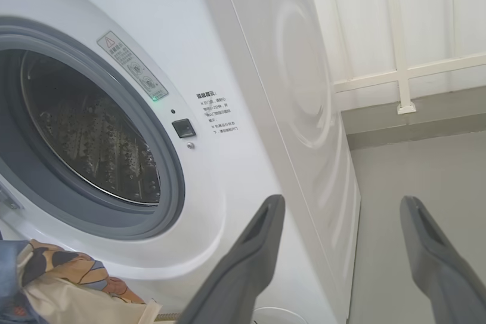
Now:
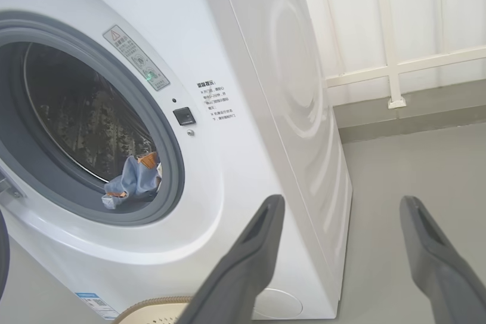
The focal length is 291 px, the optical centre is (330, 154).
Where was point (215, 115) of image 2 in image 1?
[216, 128]
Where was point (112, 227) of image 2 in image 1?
[112, 240]
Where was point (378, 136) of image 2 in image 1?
[386, 142]
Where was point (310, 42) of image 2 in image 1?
[318, 47]
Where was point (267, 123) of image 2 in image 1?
[272, 136]
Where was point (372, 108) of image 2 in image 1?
[382, 114]
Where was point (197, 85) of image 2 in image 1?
[197, 96]
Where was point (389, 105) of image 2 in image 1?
[399, 111]
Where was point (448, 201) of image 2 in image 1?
[461, 212]
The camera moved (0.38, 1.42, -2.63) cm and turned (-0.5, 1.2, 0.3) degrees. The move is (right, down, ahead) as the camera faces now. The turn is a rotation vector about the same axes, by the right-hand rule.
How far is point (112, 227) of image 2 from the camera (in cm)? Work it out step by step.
Same point in image 1: (112, 240)
Lens distortion: small
Corrected for the turn = (112, 240) rotated by (0.5, -1.2, -0.3) degrees = (103, 240)
Parallax in y = 240 - 227 = 13 px
Pixels from centre = 240 - 154 = 86 px
Depth = (focal length × move down - pixels from centre × move ahead) / parallax = (291 × 1.42 - 86 × (-2.63)) / 13 = (413.22 - (-226.18)) / 13 = 639.4 / 13 = 49.2 cm
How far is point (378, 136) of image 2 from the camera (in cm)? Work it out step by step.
Same point in image 1: (386, 142)
Lens distortion: small
Corrected for the turn = (386, 142) rotated by (0.5, -1.2, -0.3) degrees = (380, 139)
Parallax in y = 139 - 136 = 3 px, too small to triangulate
Depth by eye ≈ 110.3 cm
